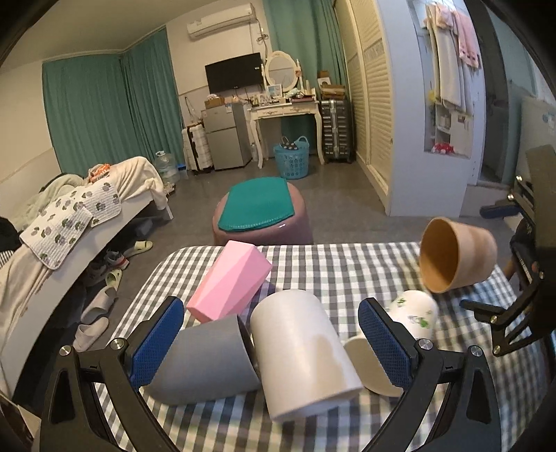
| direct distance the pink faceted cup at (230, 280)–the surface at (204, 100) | 2992 millimeters |
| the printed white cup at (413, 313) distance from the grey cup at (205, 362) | 166 millimeters |
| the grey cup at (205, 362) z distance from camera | 132 millimeters |
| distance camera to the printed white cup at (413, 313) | 138 millimeters |
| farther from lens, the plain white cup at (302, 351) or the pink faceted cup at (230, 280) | The pink faceted cup |
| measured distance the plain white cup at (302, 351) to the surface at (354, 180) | 1894 millimeters |
